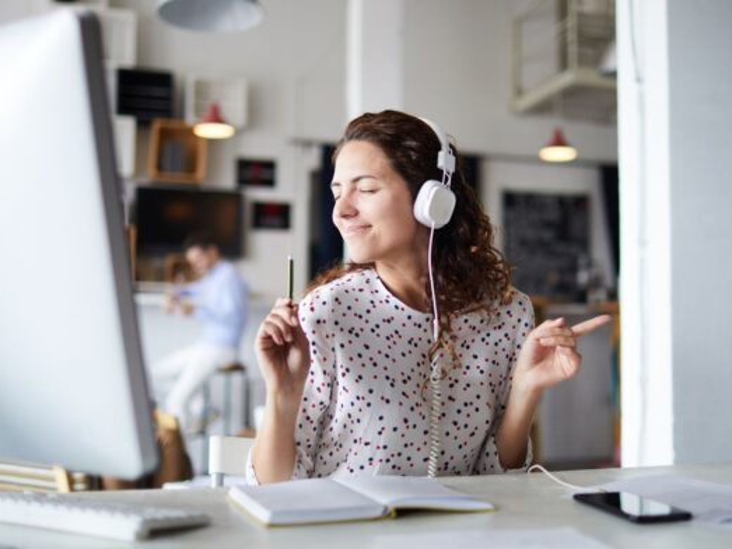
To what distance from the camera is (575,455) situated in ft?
22.4

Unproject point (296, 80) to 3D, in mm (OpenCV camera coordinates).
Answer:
(-588, -1633, 6749)

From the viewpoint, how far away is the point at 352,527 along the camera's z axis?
87cm

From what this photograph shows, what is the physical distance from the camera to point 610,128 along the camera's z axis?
7.50 metres

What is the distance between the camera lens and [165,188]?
6.35 m

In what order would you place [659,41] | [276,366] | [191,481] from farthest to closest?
[191,481], [659,41], [276,366]

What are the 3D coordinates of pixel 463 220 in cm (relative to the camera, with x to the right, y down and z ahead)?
(22, -12, 177)

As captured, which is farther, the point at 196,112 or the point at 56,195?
the point at 196,112

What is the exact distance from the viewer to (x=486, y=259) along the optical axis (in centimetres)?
176

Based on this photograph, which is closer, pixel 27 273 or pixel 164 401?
pixel 27 273

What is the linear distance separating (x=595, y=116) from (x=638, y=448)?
5848 mm

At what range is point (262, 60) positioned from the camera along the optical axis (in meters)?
6.71

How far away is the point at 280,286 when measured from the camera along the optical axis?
6597 millimetres

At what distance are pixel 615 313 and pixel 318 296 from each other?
4821 mm

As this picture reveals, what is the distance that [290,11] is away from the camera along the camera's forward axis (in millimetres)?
6790

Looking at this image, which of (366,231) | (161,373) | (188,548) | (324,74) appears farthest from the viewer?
(324,74)

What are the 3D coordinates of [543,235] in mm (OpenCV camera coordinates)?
(1642, -356, 7305)

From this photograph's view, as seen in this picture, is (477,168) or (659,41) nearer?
(659,41)

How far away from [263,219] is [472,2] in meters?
2.72

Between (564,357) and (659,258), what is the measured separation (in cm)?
76

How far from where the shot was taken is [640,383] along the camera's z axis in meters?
2.04

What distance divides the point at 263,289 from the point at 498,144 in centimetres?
247

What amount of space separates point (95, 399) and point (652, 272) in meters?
1.66
